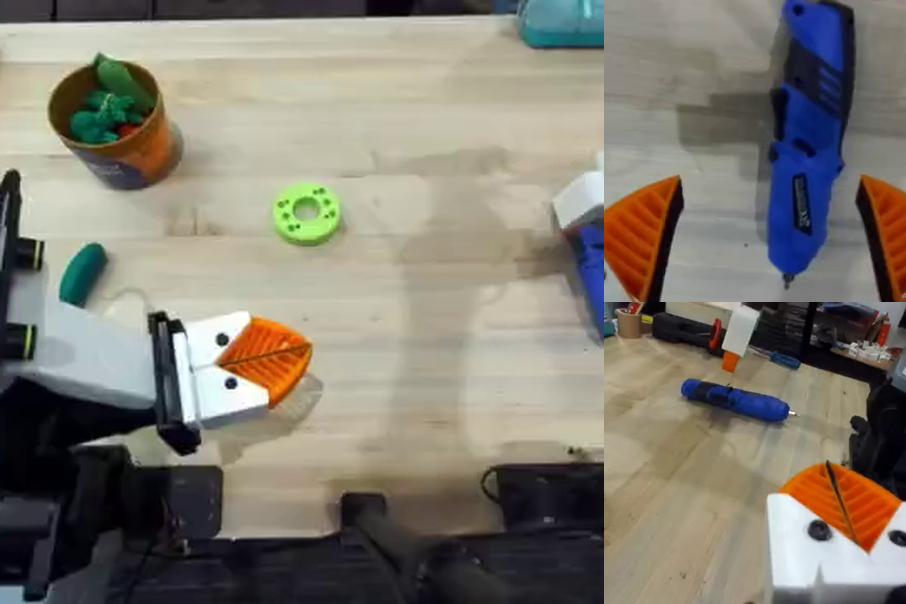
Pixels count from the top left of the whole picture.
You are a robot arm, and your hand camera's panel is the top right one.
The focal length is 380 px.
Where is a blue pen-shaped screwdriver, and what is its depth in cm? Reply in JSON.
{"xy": [807, 135], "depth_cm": 25.8}
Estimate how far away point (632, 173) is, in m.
0.31
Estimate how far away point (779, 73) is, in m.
0.28
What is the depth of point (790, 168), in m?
0.27
